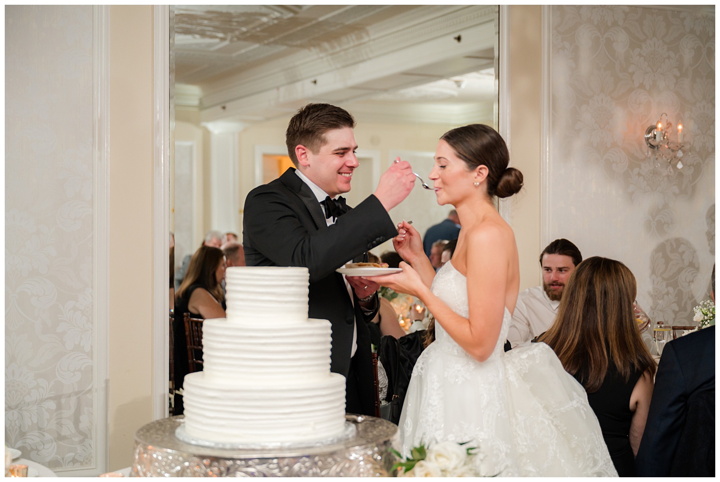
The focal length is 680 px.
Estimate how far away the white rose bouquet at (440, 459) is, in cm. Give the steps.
Endpoints: (391, 451), (478, 451)
Real span ~ 18.3 cm
Span in pixels = 478 - 391 = 87 px
Distance from the camera = focal length * real span / span in pixels = 680 * 18.3 / 87 = 143.0 cm
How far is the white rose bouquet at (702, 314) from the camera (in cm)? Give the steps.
Endpoints: (704, 300), (704, 327)
Real span ~ 14.4 cm
Span in pixels = 327 - 300 = 27 px
Distance from the camera = focal length * real span / span in pixels = 680 * 14.4 / 27 = 362.7 cm
